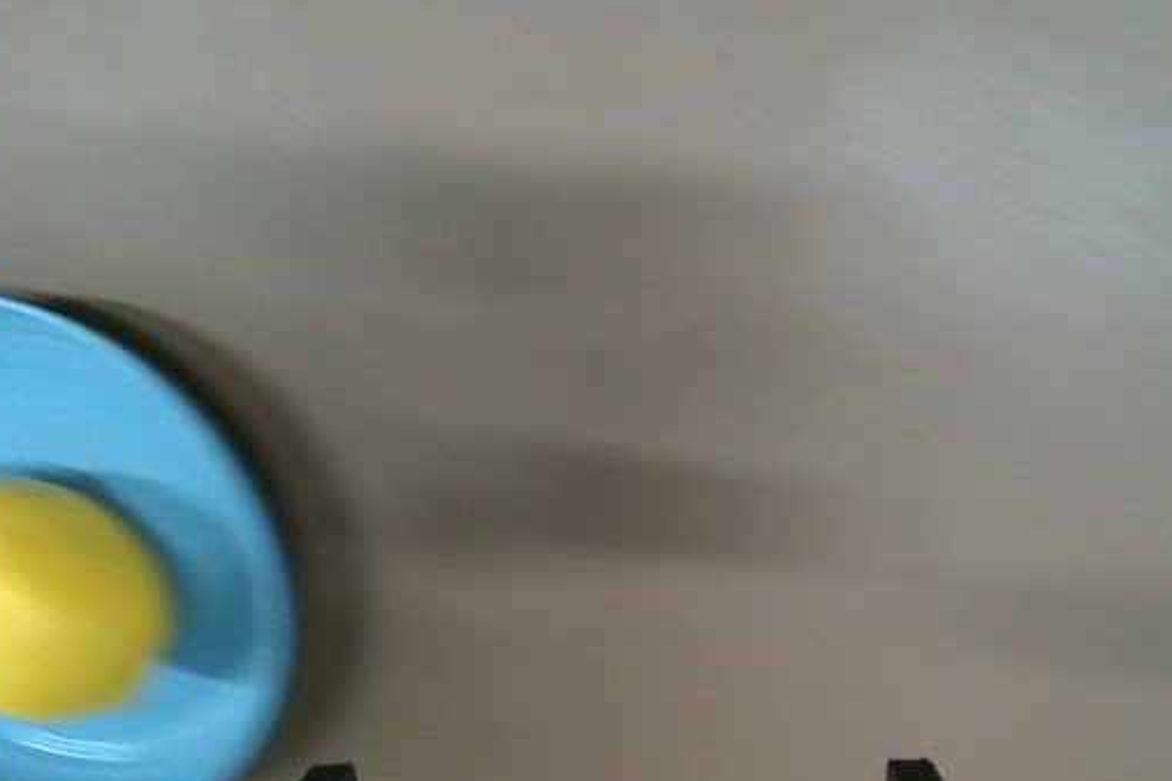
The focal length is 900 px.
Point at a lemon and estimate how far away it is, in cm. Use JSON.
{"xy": [54, 594], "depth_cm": 28.0}
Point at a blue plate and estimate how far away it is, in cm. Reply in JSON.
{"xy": [42, 397], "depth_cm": 31.3}
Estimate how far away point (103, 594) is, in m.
0.290
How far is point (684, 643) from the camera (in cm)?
31.8
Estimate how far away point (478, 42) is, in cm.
27.4
